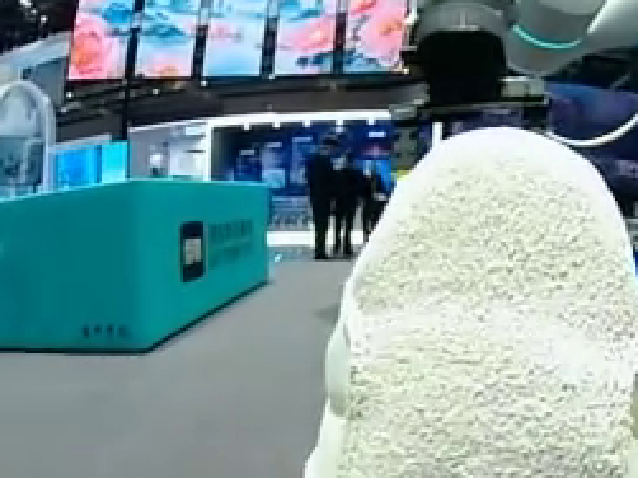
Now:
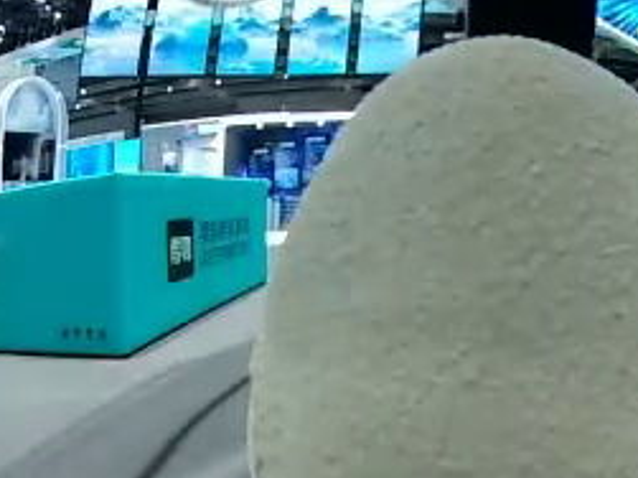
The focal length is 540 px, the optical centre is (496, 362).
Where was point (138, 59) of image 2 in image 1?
[124, 62]
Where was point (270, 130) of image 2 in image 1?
[257, 131]
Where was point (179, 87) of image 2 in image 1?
[165, 89]
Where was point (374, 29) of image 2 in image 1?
[360, 28]
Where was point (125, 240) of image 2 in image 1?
[142, 243]
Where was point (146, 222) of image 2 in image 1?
[160, 226]
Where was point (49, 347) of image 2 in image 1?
[68, 345]
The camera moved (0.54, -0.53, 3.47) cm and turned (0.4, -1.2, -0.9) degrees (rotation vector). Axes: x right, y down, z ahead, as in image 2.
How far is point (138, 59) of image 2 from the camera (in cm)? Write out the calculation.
In image 1: (124, 62)
Lens distortion: too large to triangulate
Depth by eye ≈ 376.6 cm
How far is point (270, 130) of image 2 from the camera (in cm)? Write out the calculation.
In image 1: (257, 131)
Lens distortion: too large to triangulate
Depth by eye ≈ 445.1 cm
